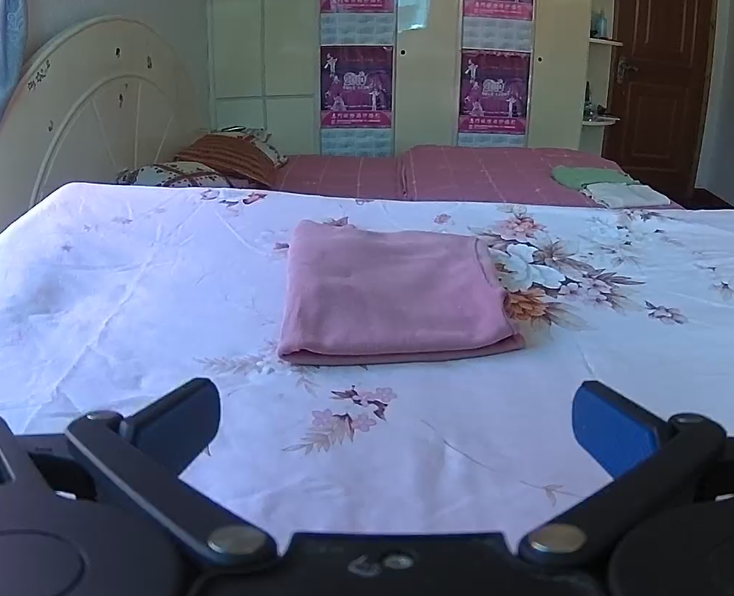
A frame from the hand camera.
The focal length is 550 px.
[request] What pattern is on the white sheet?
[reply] flowers and leaves
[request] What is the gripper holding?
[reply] nothing
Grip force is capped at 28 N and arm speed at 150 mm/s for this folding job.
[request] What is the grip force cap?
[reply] 28 N
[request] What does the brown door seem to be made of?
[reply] wood
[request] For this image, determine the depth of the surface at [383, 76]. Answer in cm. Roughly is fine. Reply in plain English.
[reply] The distance between the camera and the surface at [383, 76] comes out to 265 centimeters.
